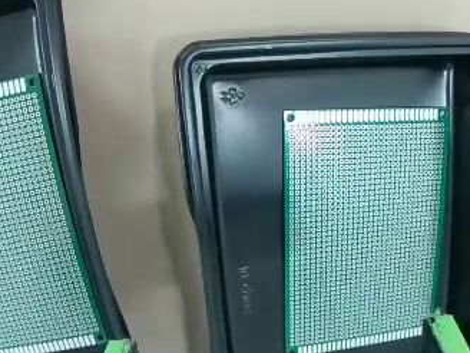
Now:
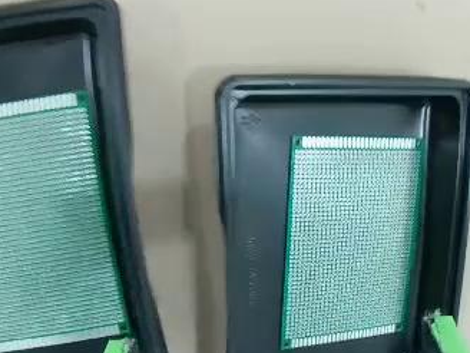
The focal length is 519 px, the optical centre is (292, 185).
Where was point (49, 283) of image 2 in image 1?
[16, 289]
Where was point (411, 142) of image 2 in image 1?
[433, 113]
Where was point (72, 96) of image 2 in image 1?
[21, 81]
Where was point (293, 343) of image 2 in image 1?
[300, 351]
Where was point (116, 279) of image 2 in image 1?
[86, 284]
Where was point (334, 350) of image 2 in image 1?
out of view
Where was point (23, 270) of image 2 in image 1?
out of view
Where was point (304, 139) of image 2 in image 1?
[299, 115]
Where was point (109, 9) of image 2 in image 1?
out of view
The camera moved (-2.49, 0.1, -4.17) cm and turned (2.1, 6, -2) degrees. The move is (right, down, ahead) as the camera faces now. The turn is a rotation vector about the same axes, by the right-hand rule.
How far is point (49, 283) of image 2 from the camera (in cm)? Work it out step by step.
Match in image 1: (16, 289)
Lens distortion: too large to triangulate
Estimated depth ≈ 22.7 cm
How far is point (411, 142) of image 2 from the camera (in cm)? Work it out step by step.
Match in image 1: (433, 113)
Lens distortion: small
Without the rotation = (433, 113) rotated by (-2.1, -6, 2) degrees = (378, 138)
Shift in x = 378 - 411 = -33 px
Pixels from centre = 378 - 292 = 86 px
Depth = (focal length * move right - pixels from centre * move ahead) / shift = (519 * (-2.49) - 86 * (-4.17)) / (-33) = (-1292.31 - (-358.62)) / (-33) = -933.69 / (-33) = 28.3 cm
